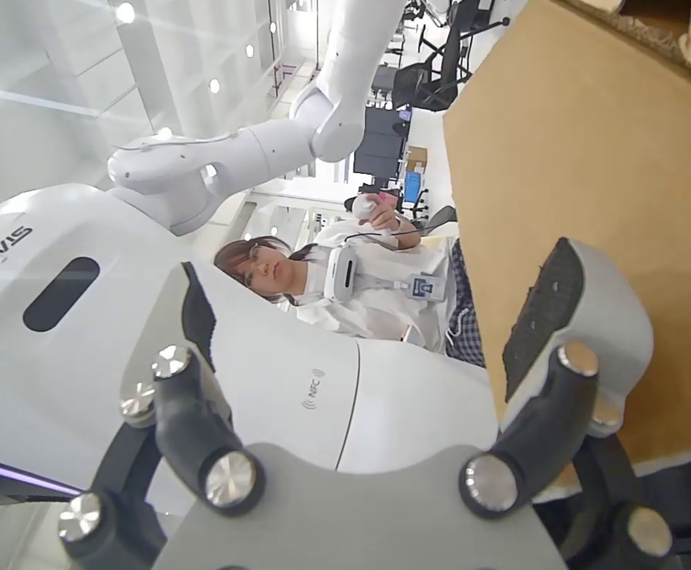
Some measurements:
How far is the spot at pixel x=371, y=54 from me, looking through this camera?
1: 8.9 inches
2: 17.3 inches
2
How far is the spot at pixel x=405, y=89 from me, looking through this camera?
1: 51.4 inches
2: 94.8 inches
2
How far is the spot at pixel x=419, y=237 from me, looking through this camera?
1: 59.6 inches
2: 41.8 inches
2
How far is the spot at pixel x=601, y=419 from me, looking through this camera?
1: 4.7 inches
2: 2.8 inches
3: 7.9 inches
2
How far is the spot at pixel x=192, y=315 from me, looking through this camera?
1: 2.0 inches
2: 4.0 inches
2
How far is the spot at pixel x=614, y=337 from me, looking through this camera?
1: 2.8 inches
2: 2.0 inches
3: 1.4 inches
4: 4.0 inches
1
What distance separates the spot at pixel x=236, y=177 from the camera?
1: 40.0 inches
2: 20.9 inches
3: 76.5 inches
2
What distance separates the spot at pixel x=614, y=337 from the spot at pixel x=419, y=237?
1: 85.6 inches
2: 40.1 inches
2
